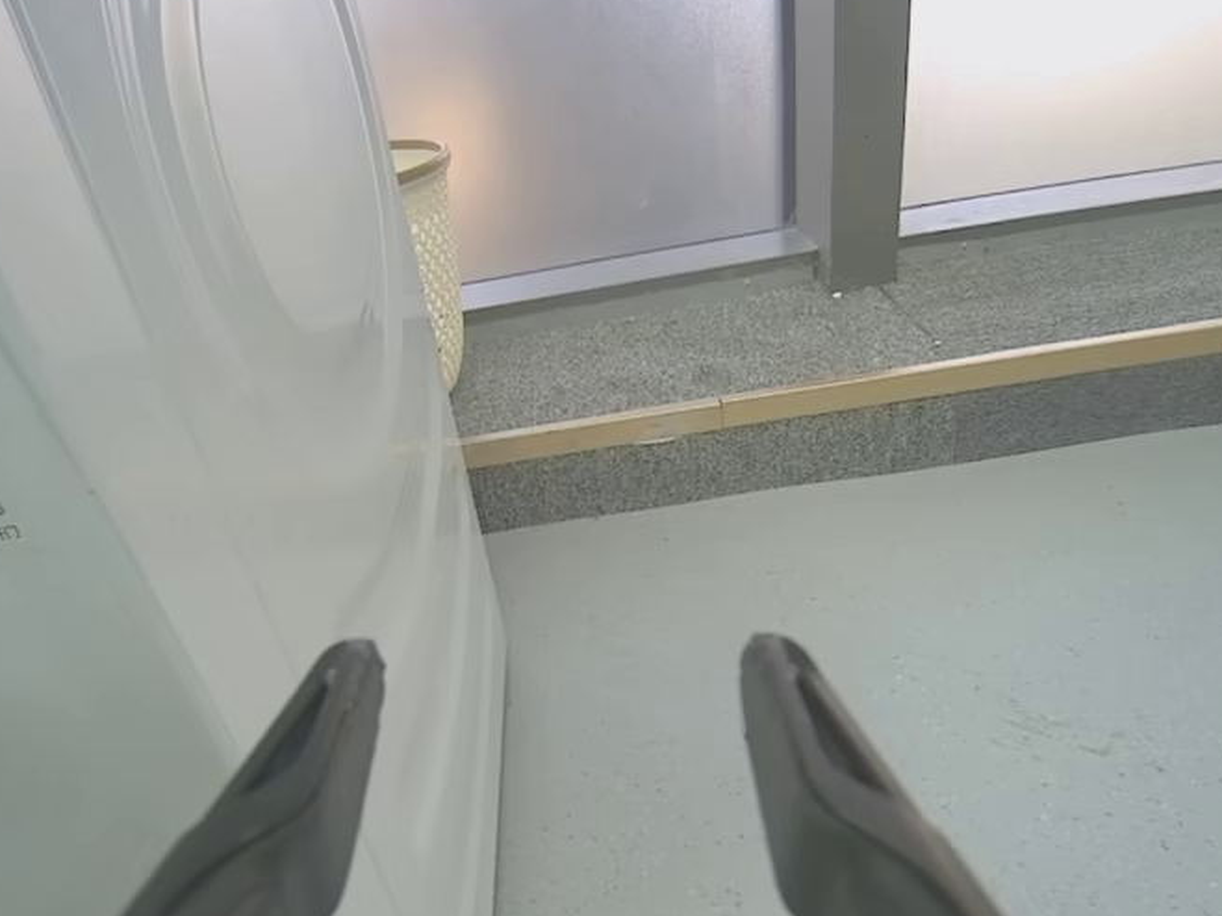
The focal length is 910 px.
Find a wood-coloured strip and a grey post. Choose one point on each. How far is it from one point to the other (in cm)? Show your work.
Wood-coloured strip: pixel (1141, 353), depth: about 91.0 cm
Grey post: pixel (842, 73), depth: about 95.9 cm
Difference across the image: about 42.0 cm
Depth difference = 95.9 - 91.0 = 4.9 cm
Distance = sqrt(difference across the image^2 + depth difference^2) = sqrt(42.0^2 + 4.9^2) = 42.3 cm
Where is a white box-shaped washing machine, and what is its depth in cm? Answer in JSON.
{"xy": [121, 425], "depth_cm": 23.0}
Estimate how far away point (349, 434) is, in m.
0.423
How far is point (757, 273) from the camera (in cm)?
112.8
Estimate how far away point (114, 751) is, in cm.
26.3
